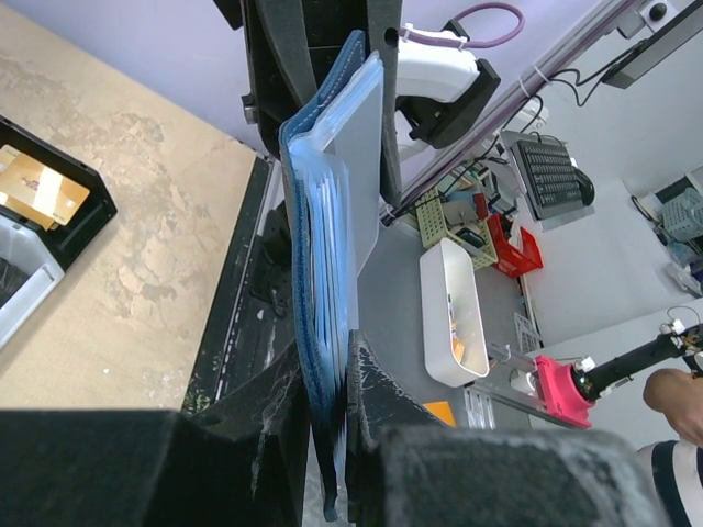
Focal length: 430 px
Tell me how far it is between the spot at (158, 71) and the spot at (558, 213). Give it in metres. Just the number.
0.801

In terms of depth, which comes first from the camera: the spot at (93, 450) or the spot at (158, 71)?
spot at (93, 450)

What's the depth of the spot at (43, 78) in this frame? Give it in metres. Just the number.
0.655

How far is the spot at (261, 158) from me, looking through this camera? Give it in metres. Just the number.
0.890

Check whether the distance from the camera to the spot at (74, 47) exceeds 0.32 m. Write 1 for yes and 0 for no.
1

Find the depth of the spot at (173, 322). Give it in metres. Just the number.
0.584

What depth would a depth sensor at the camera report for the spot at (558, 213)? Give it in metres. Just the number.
0.814

